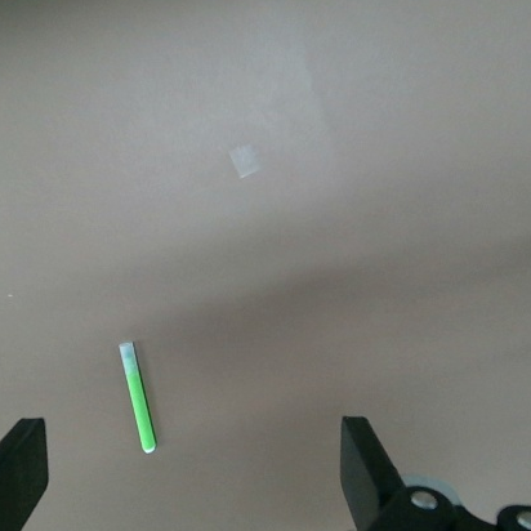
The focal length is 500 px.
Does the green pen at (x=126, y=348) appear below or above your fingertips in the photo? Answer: above
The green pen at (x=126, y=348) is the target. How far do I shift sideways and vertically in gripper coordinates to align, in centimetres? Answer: 10.3 centimetres to the left and 9.6 centimetres down
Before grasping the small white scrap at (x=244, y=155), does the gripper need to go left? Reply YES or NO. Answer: NO
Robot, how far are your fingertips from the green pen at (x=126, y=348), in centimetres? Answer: 41.7 centimetres
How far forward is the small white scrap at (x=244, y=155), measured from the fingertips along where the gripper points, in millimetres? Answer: 377 millimetres
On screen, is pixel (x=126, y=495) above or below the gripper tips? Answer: below
